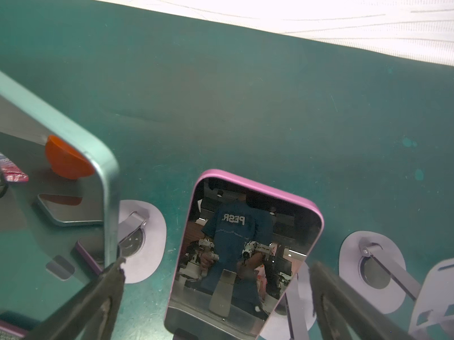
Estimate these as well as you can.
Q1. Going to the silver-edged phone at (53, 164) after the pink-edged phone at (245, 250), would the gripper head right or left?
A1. left

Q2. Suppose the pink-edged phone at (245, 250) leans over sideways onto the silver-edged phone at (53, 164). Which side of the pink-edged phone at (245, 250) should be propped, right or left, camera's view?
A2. left

